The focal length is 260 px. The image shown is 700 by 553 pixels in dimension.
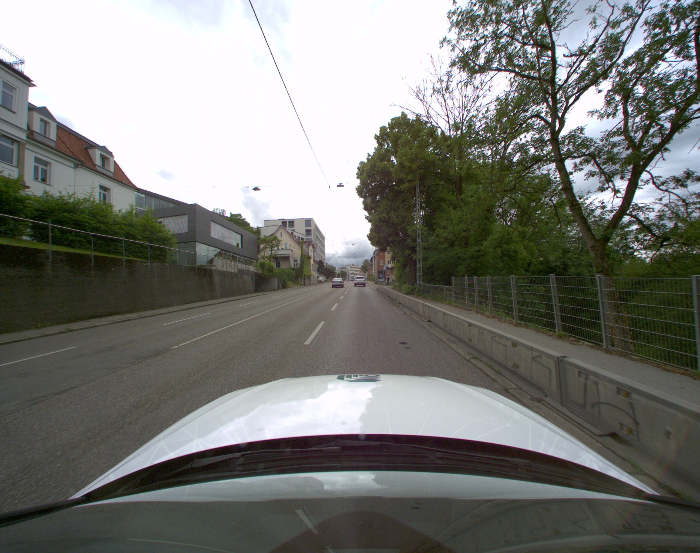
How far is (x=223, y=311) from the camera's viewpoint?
13.2 m

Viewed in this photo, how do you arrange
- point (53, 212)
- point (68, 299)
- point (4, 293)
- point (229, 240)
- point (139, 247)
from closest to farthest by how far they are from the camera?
point (4, 293) < point (68, 299) < point (53, 212) < point (139, 247) < point (229, 240)

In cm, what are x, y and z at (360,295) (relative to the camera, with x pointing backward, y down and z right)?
(-2050, 162, 44)

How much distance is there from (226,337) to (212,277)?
17.2 m

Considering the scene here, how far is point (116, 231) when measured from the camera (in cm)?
1548

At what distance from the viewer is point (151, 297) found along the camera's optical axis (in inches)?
588

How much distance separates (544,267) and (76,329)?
26617mm

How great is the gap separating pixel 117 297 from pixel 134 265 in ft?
6.75

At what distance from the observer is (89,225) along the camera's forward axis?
14115mm

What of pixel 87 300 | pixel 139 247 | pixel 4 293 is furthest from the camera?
pixel 139 247

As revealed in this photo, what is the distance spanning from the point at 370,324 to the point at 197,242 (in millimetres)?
29237

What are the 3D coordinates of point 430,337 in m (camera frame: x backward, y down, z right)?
(-6.44, 1.51, 1.85)

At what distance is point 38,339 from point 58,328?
171 cm

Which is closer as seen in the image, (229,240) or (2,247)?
(2,247)

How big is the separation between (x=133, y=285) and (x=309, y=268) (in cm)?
4966

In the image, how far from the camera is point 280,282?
144 ft

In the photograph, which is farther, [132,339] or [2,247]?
[2,247]

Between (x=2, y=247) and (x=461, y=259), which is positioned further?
(x=461, y=259)

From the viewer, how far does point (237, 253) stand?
39465 millimetres

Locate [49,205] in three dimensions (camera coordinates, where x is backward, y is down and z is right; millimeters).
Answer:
(-13070, -3427, -15250)

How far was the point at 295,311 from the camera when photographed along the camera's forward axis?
38.1 ft

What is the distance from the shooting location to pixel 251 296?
81.9 ft

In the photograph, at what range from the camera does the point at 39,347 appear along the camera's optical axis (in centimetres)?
687
